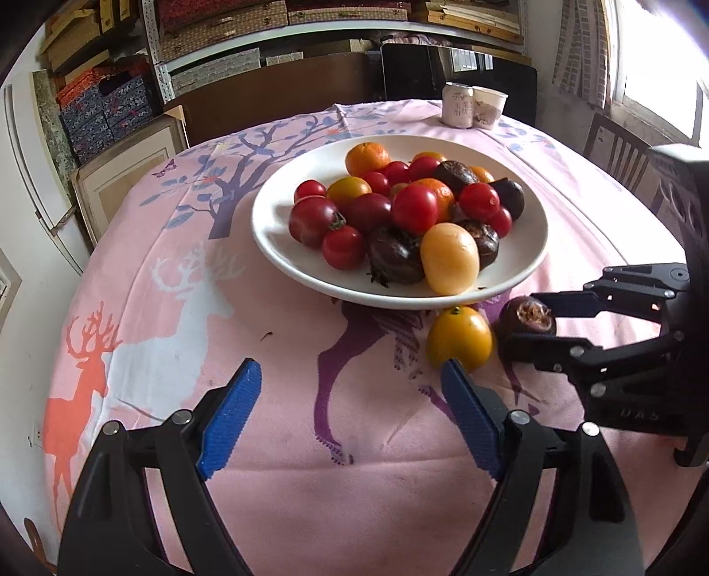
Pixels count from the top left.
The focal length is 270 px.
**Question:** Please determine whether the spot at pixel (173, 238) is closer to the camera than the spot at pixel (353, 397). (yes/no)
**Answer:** no

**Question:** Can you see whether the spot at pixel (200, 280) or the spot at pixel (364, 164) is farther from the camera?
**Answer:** My answer is the spot at pixel (364, 164).

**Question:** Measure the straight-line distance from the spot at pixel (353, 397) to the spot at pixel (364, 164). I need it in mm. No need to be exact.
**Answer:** It's about 210 millimetres.

